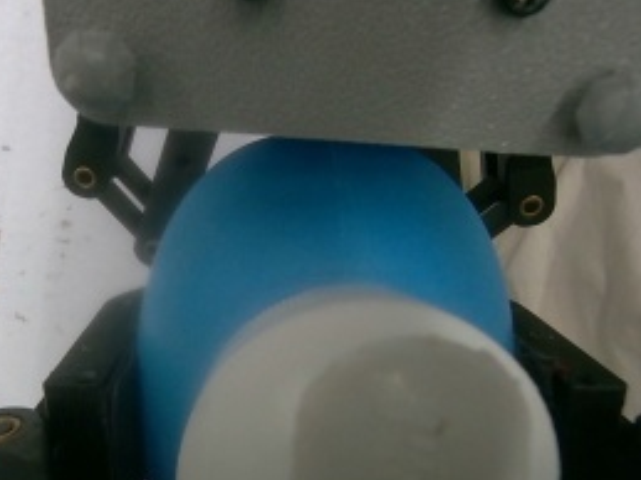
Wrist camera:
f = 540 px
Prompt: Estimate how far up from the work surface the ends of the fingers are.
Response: 8.6 inches

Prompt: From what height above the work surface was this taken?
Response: 13.0 inches

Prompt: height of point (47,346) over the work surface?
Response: 0.0 inches

